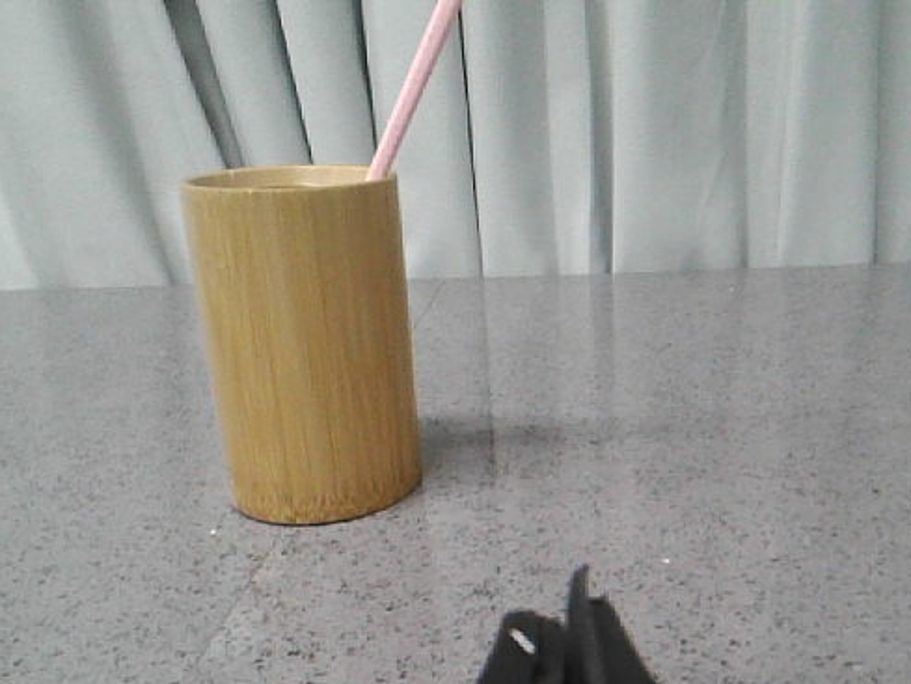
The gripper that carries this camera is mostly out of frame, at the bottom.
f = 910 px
Looking at the wrist camera feed, what's the up/down separation between the pale pink chopstick at column 412, row 84 and the gripper's pointing line, in meters? Just the number. Use signs: + is down. -0.069
gripper pushed 0.1 m where it points... still short of the bamboo cylinder at column 306, row 345? True or false? True
How far to go forward till I'm level with the pale pink chopstick at column 412, row 84, in meters? Just the number. 0.266
Lateral offset, tool tip to the bamboo cylinder at column 306, row 345, in meters? Just the number. Use signs: + is right. -0.093
